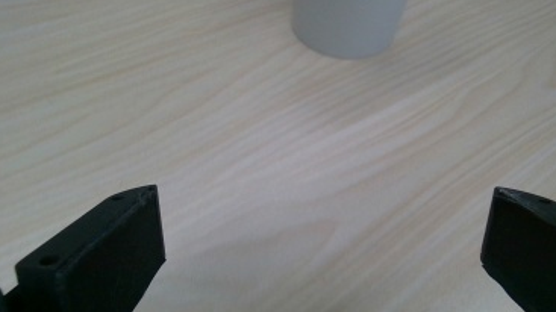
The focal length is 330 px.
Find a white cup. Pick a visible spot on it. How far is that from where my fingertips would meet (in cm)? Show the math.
Where the fingertips would meet: at (320, 202), depth ≈ 11.4 cm
White cup: at (347, 26), depth ≈ 22.4 cm
Forward = object depth - fingertip depth = 22.4 - 11.4 = 11.0 cm
Right of the fingertips ≈ 2.8 cm
Down from the fingertips ≈ -11.3 cm
Distance = sqrt(forward^2 + right^2 + down^2) = sqrt(11.0^2 + 2.8^2 + (-11.3)^2) = 16.0 cm
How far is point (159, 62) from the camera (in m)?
0.230
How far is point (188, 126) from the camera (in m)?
0.202
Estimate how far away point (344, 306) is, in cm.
15.4
